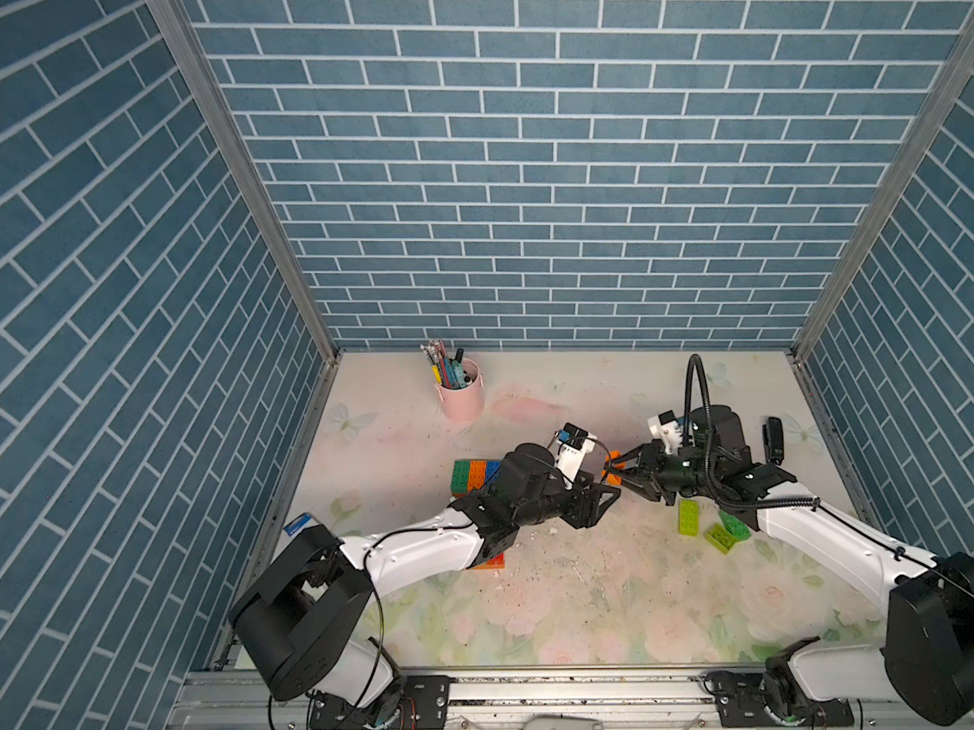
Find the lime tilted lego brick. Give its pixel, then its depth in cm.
(717, 535), 91.2 cm
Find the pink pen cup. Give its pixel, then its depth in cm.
(460, 404), 105.5 cm
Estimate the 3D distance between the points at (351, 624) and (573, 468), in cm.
37.5
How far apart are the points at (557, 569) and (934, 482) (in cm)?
66.8
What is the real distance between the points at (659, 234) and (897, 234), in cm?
44.2
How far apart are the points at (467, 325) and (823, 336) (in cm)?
86.6
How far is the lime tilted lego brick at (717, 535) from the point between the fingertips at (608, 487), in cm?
25.6
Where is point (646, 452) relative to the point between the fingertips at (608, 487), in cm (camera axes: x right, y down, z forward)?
5.3, -6.2, -4.9
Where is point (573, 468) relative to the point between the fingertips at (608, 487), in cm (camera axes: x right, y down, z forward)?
-6.3, -4.2, -7.6
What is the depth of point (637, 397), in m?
1.150
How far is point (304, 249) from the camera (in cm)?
105.4
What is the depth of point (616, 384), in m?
1.175
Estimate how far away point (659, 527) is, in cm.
94.1
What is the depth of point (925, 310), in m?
0.870
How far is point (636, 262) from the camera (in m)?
1.076
